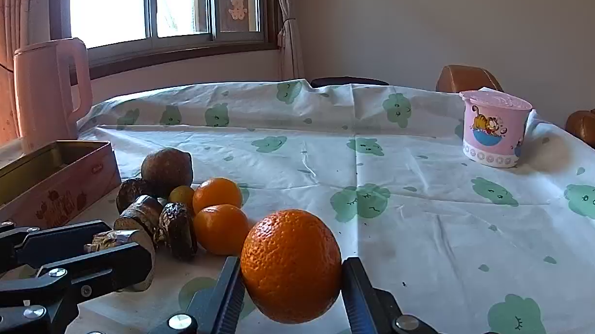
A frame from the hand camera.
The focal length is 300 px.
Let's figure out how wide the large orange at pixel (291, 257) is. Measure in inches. 1.4 inches
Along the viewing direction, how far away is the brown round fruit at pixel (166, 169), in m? 0.238 metres
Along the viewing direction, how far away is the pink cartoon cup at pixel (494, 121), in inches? 11.4 inches
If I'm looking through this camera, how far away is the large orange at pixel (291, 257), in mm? 100 millimetres
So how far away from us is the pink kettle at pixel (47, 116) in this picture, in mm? 417 millimetres
